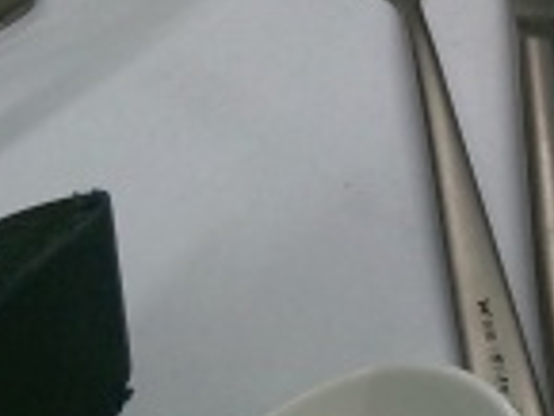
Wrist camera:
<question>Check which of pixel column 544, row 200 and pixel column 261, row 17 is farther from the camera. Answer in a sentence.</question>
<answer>Checking pixel column 544, row 200 against pixel column 261, row 17, the farther from the camera turns out to be pixel column 261, row 17.</answer>
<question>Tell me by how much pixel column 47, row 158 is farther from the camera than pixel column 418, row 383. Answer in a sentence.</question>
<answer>Pixel column 47, row 158 is farther from the camera than pixel column 418, row 383 by 61 millimeters.</answer>
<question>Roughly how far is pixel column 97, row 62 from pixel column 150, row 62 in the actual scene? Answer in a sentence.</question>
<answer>Pixel column 97, row 62 and pixel column 150, row 62 are 12 millimeters apart.</answer>
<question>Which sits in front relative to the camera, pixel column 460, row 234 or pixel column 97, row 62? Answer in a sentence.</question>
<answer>In the depth comparison of pixel column 460, row 234 and pixel column 97, row 62, the closer one is pixel column 460, row 234.</answer>
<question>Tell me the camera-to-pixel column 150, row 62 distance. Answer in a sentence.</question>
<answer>The estimated depth of pixel column 150, row 62 from the camera is 208 millimeters.</answer>
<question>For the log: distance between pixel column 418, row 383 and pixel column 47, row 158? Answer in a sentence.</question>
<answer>The distance separating pixel column 418, row 383 and pixel column 47, row 158 is roughly 101 millimeters.</answer>
